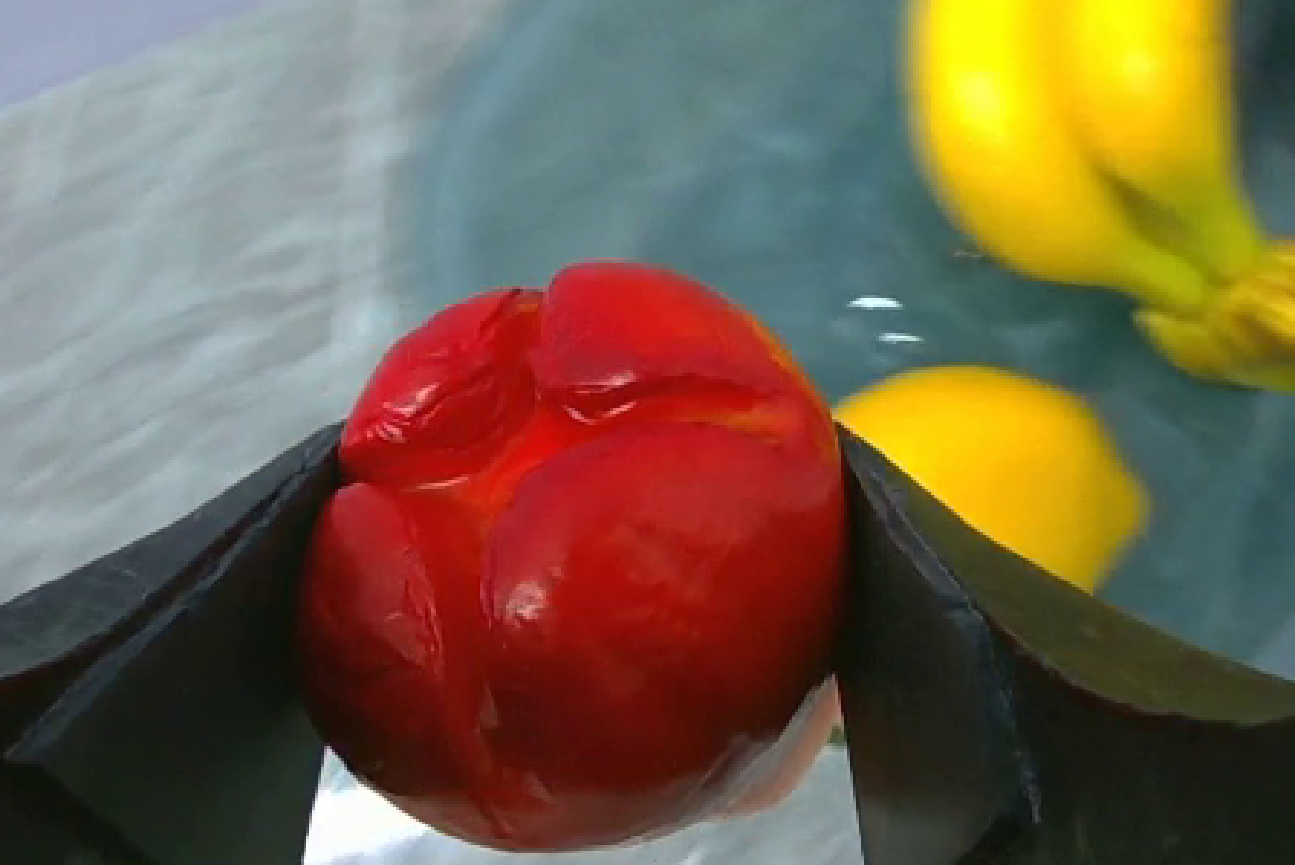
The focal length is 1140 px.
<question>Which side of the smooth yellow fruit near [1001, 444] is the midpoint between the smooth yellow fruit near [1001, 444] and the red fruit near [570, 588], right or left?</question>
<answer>left</answer>
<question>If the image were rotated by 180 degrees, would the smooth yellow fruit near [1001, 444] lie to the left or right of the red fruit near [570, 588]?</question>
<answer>left</answer>
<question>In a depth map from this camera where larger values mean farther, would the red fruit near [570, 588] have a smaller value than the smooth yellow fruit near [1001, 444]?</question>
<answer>yes</answer>
